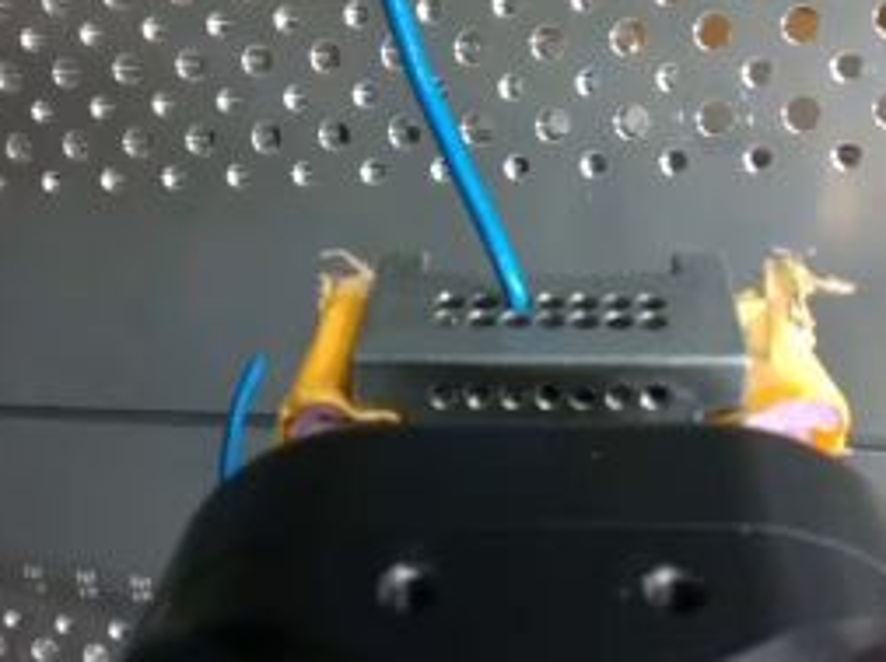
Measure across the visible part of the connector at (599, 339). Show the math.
Real span ≈ 4.1 cm
Edge pixels: (362, 339), (740, 339)
Apparent span = 740 − 362 = 378 px
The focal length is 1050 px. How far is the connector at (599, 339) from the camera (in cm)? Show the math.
Depth = focal length × real span / apparent span = 1050 × 4.1 / 378 = 11.4 cm
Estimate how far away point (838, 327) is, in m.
0.25
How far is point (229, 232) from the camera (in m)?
0.29
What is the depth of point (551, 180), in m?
0.26
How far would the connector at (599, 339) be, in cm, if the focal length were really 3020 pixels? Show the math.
Depth = focal length × real span / apparent span = 3020 × 4.1 / 378 = 32.8 cm
